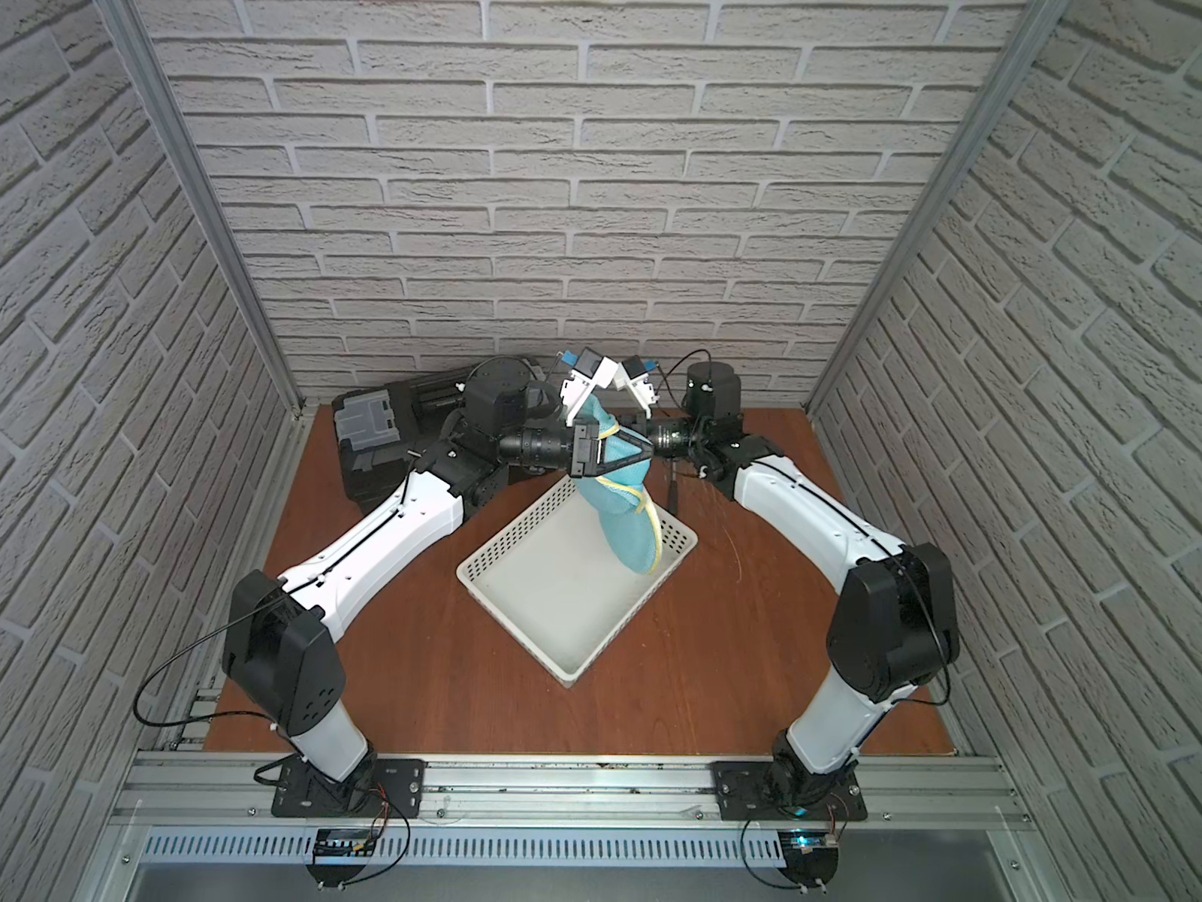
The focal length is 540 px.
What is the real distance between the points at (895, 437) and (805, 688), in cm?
48.7
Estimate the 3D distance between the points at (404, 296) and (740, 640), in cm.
86.8
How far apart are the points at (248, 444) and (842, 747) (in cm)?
107.6
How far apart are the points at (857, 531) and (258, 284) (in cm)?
105.0
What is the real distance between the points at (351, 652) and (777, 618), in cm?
71.3
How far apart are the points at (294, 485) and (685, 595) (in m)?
0.778
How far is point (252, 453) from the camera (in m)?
1.105
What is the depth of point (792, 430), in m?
1.201
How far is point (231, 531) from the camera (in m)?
1.027
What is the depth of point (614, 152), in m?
0.856
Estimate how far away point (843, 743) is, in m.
0.587
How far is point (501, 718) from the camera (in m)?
0.819
